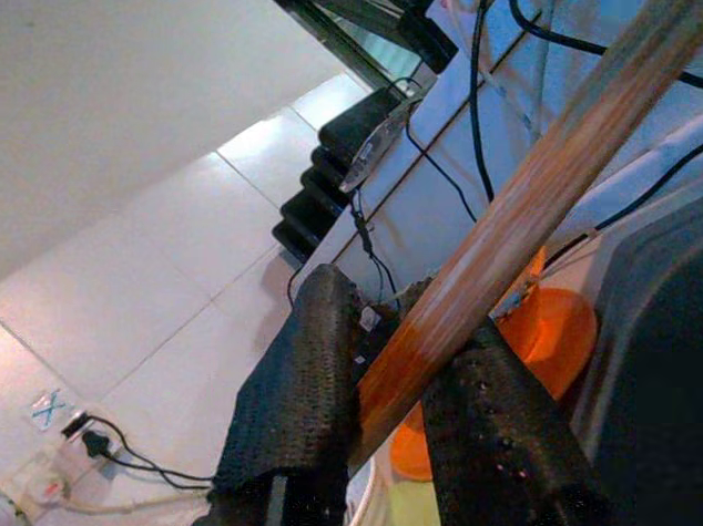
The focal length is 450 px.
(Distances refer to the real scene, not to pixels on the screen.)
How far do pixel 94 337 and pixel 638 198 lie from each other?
2.713 ft

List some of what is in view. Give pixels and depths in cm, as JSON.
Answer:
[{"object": "stick", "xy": [520, 208], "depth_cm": 7.6}]

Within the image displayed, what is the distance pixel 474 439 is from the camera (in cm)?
6.4

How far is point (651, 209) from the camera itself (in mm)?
400

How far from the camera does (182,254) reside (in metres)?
0.895

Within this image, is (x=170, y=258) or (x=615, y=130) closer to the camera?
(x=615, y=130)

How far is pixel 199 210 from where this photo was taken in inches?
37.24

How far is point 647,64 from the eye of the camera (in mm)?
72

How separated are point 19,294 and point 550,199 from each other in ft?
3.014

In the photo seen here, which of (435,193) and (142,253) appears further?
(142,253)

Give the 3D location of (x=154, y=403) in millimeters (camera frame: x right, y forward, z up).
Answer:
(-339, 762, -242)

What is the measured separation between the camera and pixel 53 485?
666 mm

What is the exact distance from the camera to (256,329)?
0.887 metres

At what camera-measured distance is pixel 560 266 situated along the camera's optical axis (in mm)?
471

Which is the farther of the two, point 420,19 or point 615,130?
point 420,19

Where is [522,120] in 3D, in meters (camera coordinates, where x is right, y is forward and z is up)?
(0.168, 0.433, 0.141)

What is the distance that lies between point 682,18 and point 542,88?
37.5 cm
